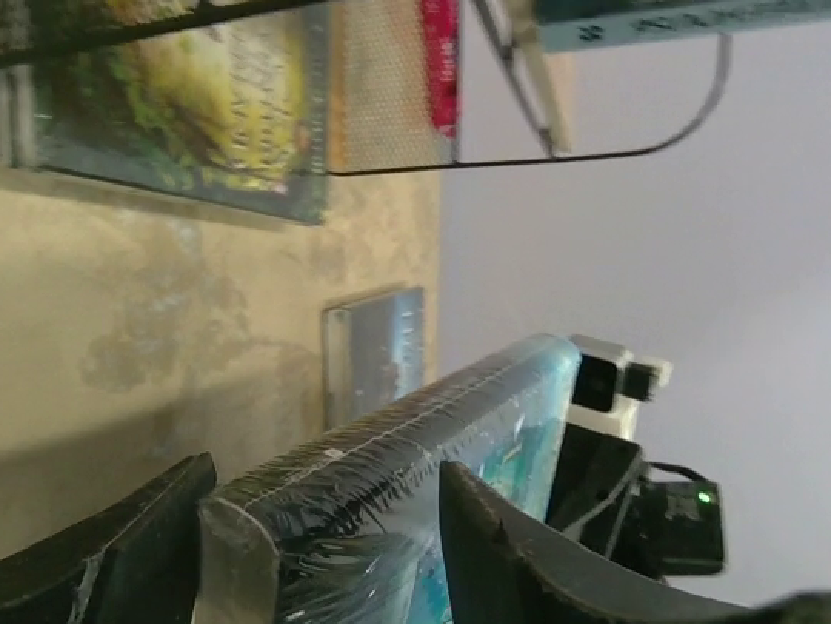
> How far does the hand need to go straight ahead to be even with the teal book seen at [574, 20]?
89 millimeters
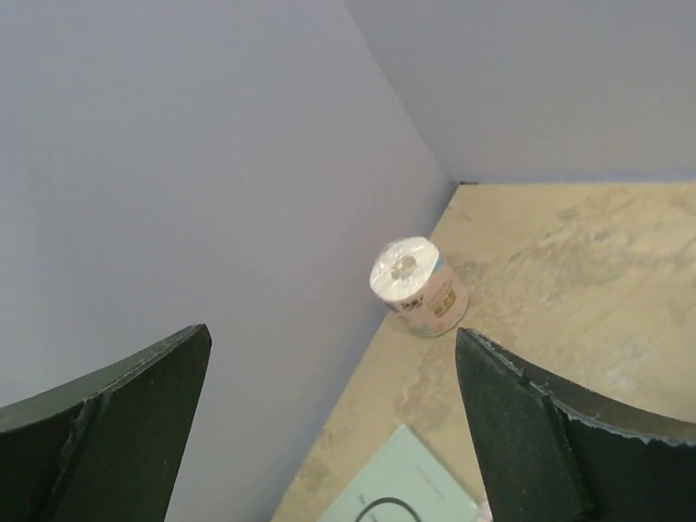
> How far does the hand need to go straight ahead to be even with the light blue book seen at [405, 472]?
70 millimeters
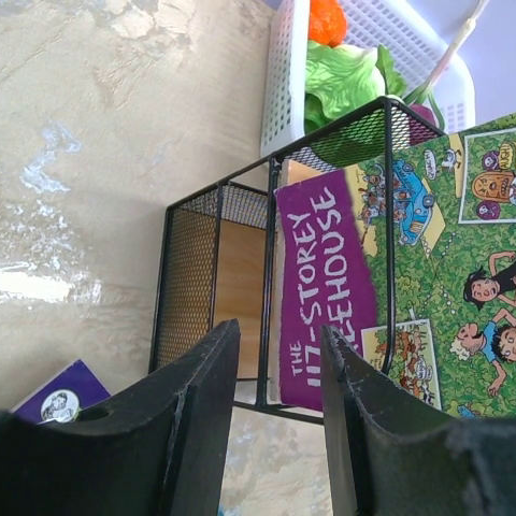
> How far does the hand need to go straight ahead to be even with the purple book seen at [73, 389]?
45 millimeters
